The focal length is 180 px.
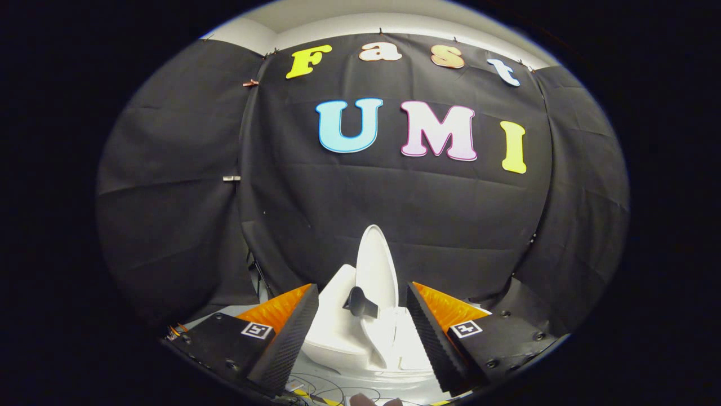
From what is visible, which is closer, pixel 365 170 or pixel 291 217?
pixel 365 170

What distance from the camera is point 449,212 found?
2.722 feet

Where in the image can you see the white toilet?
(343, 332)

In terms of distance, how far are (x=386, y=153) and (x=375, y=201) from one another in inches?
10.58

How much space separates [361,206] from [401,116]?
1.796ft

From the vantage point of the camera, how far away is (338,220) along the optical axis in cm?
93.7

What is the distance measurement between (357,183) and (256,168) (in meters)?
0.64

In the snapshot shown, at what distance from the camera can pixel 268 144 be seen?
888 millimetres

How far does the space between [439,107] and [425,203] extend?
559 mm

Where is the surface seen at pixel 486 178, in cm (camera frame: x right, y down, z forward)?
(60.0, -15.4, 74.8)

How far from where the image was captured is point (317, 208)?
93.4 cm

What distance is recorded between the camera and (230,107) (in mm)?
661

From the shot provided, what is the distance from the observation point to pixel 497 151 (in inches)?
27.51

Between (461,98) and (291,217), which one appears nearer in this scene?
(461,98)

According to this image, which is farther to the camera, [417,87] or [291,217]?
[291,217]

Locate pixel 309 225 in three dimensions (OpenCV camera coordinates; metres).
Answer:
(-0.314, 0.130, 0.977)

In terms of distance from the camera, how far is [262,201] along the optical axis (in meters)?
1.00

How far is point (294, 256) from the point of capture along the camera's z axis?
107.9 cm
